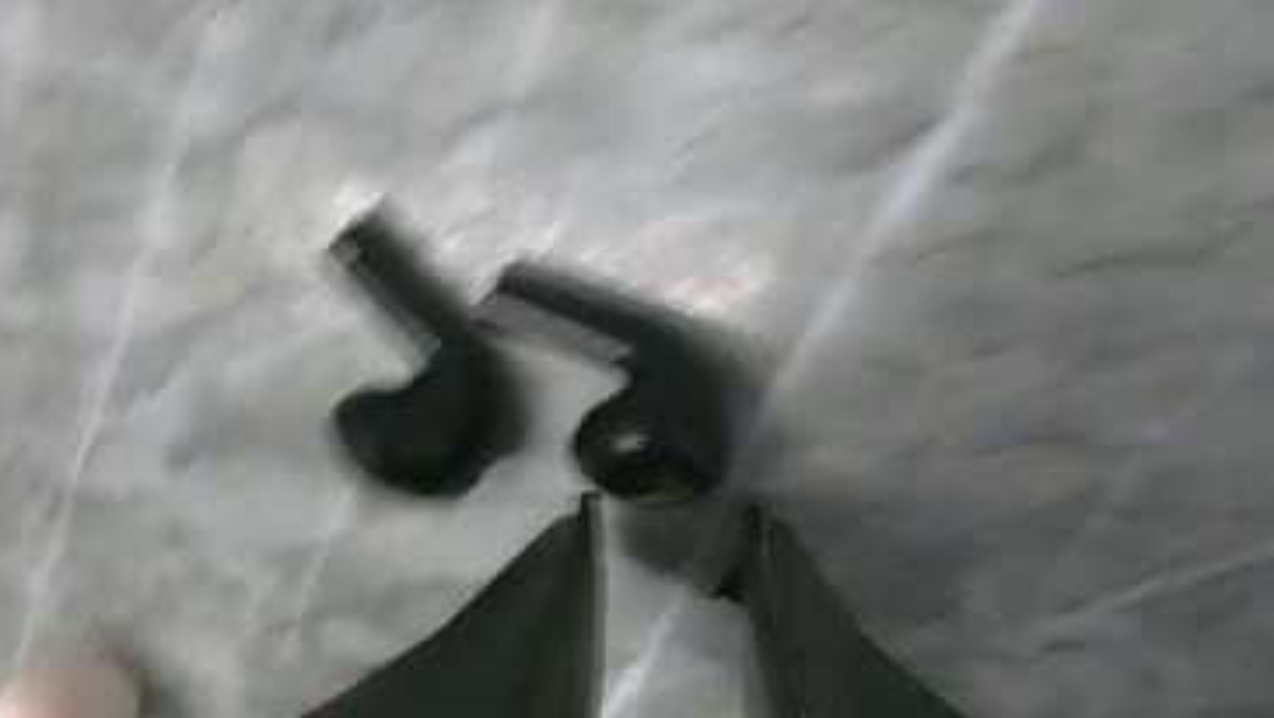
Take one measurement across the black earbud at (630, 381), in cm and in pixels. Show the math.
Real size ~ 2.9 cm
Edges: (555, 270), (706, 493)
Size in the image = sqrt((706 - 555)**2 + (493 - 270)**2) = 269 px
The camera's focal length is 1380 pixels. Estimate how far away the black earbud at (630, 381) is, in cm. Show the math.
Distance = focal length * real size / size in the image = 1380 * 2.9 / 269 = 14.9 cm
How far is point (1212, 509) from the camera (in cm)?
13.4
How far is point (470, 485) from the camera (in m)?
0.154
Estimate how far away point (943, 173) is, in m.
0.131
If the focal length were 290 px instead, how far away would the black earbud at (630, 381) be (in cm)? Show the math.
Distance = focal length * real size / size in the image = 290 * 2.9 / 269 = 3.1 cm
